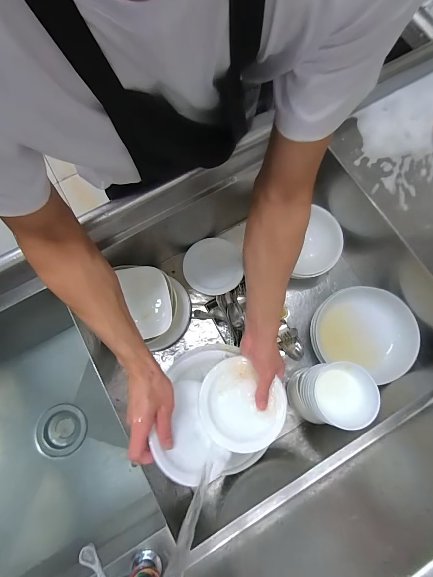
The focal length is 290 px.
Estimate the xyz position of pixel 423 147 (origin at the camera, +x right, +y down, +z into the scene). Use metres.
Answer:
(0.437, -0.298, 0.606)

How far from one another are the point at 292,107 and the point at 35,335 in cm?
72.8

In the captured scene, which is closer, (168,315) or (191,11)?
(191,11)

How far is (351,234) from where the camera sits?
74.0 cm

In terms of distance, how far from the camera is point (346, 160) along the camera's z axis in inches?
23.59

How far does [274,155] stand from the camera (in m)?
0.34

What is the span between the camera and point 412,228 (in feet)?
1.80

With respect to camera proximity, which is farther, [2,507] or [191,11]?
[2,507]

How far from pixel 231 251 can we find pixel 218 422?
1.328ft

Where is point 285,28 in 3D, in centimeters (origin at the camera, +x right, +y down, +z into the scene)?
(5.1, -19.5, 21.5)

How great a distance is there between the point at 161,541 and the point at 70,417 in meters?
0.40

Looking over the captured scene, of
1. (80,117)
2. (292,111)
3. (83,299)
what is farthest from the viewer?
(83,299)

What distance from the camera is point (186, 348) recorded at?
0.70 meters

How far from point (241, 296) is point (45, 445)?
0.58 m

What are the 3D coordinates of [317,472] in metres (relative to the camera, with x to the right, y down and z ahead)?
(0.160, 0.293, 0.460)

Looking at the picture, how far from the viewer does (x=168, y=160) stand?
51.4 centimetres

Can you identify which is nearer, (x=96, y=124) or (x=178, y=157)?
(x=96, y=124)

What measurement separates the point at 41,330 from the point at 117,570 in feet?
1.67

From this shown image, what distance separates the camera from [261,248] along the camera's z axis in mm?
425

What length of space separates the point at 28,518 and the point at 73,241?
2.202ft

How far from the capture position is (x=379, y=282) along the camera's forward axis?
680 mm

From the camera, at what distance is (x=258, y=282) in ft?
1.45

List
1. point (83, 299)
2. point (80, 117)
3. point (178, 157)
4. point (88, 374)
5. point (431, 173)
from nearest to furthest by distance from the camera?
point (80, 117) < point (83, 299) < point (178, 157) < point (431, 173) < point (88, 374)
